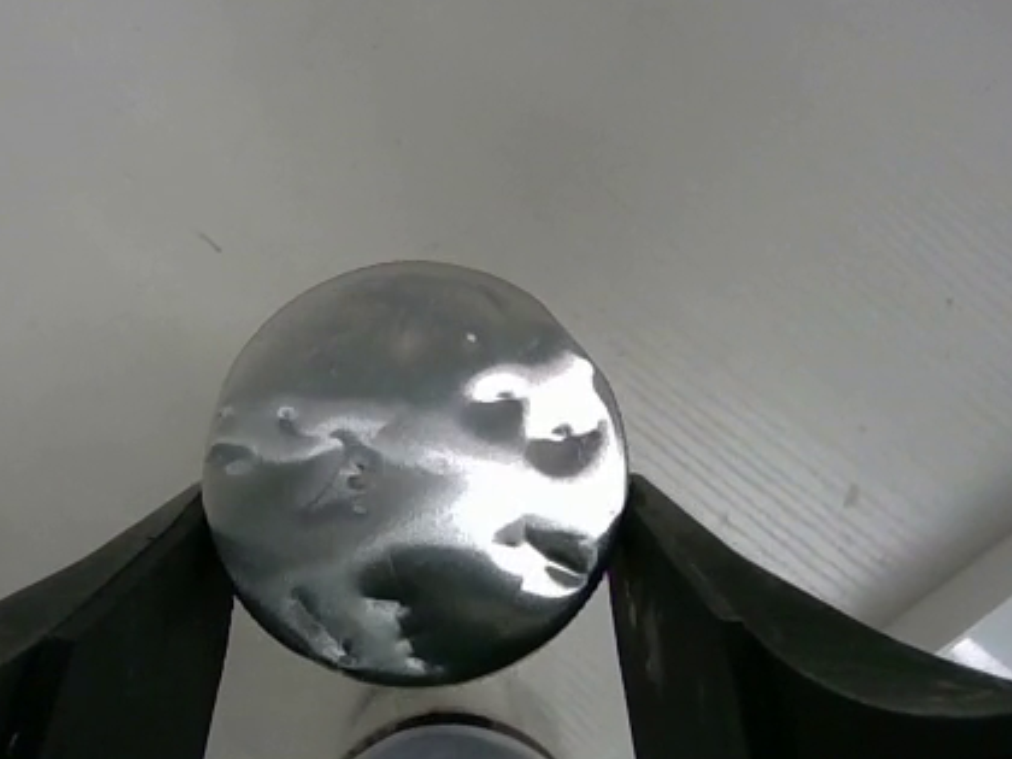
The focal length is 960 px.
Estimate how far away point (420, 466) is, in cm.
12.3
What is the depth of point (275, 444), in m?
0.12
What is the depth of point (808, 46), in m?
0.29
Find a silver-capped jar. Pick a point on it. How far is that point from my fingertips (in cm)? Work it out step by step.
Where the fingertips would meet: pixel (424, 499), depth ≈ 14.9 cm
Silver-capped jar: pixel (418, 475), depth ≈ 12.3 cm
Forward = object depth - fingertip depth = 12.3 - 14.9 = -2.6 cm
Right of the fingertips ≈ 0.0 cm
Down from the fingertips ≈ -0.6 cm
Total distance = √(forward² + right² + down²) = √((-2.6)² + 0.0² + (-0.6)²) = 2.7 cm
